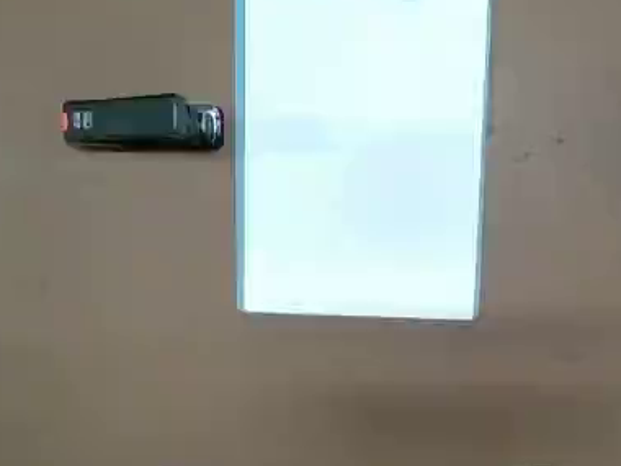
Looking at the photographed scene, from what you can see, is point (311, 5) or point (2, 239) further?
point (2, 239)

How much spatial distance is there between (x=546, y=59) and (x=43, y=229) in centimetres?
48.0

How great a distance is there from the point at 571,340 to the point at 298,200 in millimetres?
277

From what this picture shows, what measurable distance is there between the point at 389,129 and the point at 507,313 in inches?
7.63

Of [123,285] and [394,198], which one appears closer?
[394,198]

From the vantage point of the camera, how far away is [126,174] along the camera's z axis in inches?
23.93

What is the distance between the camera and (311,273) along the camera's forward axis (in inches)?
22.80

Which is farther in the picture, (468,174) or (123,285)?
(123,285)

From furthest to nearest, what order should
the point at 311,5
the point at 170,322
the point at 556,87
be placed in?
the point at 170,322
the point at 311,5
the point at 556,87

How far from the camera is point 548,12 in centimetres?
52.9

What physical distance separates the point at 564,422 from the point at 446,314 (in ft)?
0.49

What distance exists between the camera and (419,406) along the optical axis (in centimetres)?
56.9

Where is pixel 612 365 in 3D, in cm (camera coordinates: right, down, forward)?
(27.2, 11.9, 53.4)

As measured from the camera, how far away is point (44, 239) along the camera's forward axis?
626mm

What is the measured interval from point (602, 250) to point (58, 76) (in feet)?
1.68

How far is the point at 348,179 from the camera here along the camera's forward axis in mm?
568

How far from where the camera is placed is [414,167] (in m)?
0.56

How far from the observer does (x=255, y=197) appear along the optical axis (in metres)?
0.58

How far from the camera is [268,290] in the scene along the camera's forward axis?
587mm

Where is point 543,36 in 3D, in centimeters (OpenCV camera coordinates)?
(19.9, -16.8, 53.1)

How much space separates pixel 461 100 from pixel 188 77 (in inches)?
9.53

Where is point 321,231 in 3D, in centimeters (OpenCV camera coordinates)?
(1.1, -0.1, 57.5)

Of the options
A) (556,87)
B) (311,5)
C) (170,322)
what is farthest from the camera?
(170,322)
